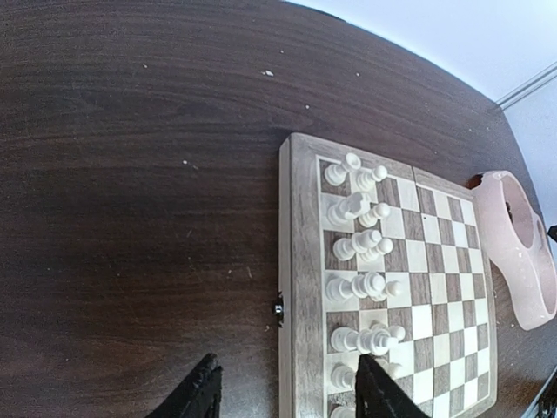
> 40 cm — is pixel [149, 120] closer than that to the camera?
yes
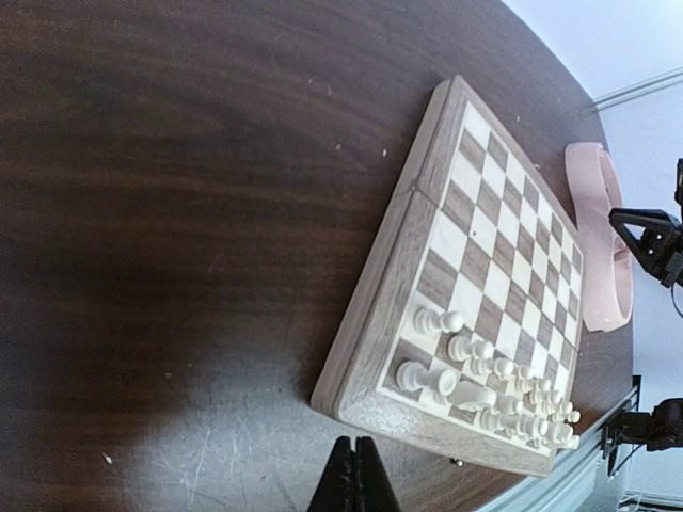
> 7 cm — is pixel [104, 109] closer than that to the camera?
no
